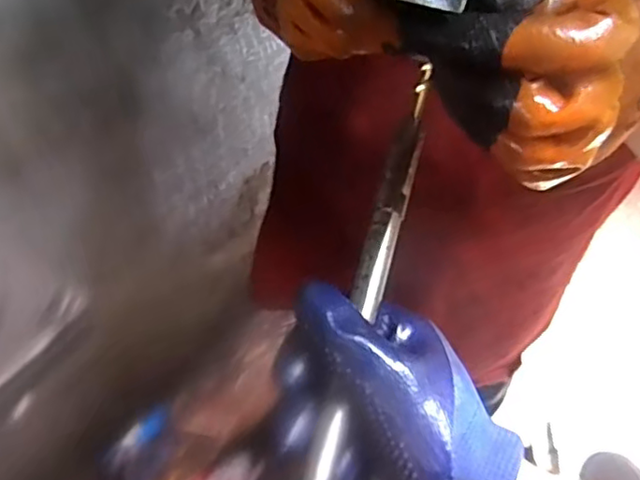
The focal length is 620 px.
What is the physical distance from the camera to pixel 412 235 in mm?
547

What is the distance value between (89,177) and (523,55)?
697 mm

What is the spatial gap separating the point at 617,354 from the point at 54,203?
121.3 centimetres

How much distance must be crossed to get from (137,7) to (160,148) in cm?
21.6

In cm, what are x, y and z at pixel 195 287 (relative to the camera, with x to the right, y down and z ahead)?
(-23.1, 8.4, 118.4)

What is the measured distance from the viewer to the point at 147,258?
1.050m

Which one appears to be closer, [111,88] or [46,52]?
[46,52]

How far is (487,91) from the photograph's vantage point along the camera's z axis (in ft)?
0.847

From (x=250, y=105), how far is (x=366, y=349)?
73.5cm

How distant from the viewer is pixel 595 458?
3.577 feet

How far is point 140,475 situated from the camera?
1215 millimetres

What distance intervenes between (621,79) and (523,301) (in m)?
0.463

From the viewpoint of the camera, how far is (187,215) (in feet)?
3.372

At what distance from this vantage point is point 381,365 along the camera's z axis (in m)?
0.288

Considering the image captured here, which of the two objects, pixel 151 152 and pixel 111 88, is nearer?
pixel 111 88

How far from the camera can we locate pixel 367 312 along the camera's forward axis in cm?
32.5

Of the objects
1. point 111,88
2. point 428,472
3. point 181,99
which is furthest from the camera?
point 181,99

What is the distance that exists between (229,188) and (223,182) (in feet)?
0.092

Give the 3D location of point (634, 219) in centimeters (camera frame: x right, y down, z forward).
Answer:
(76.0, -5.2, 148.4)

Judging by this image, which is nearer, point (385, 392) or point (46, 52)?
point (385, 392)

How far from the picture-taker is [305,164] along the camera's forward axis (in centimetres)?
58.3

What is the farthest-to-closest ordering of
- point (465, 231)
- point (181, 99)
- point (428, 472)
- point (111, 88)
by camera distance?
point (181, 99)
point (111, 88)
point (465, 231)
point (428, 472)

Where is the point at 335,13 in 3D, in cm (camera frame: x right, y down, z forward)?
(0.7, -10.4, 27.7)
